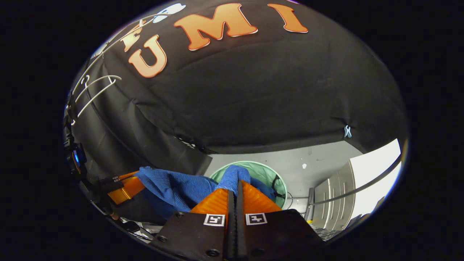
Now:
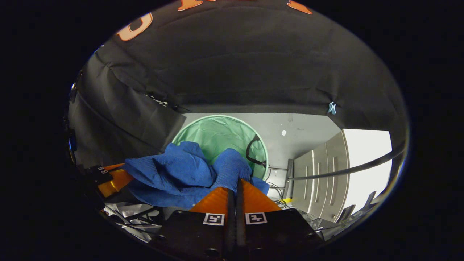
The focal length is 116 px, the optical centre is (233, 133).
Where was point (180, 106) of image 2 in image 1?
[206, 147]
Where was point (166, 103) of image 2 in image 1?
[193, 146]
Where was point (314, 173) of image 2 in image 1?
[330, 197]
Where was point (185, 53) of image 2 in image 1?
[208, 101]
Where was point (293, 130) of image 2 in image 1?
[313, 162]
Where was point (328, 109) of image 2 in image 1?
[344, 134]
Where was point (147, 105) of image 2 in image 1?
[176, 146]
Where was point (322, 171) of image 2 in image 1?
[336, 194]
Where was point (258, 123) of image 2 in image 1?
[280, 159]
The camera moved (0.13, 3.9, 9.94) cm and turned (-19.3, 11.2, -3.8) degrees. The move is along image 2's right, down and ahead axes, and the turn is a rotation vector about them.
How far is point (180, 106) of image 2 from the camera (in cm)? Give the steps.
Match in image 1: (206, 147)
Lens distortion: too large to triangulate
Depth by eye ≈ 90.3 cm
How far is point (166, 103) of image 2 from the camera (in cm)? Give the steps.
Match in image 1: (193, 146)
Lens distortion: too large to triangulate
Depth by eye ≈ 84.6 cm
